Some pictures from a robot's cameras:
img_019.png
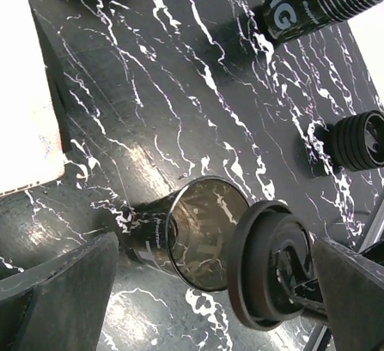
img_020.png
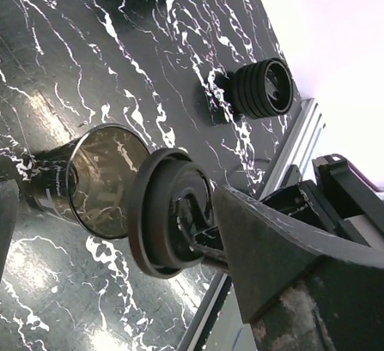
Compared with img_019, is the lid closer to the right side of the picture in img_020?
no
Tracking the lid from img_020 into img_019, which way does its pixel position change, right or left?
right
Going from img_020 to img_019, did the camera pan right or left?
left
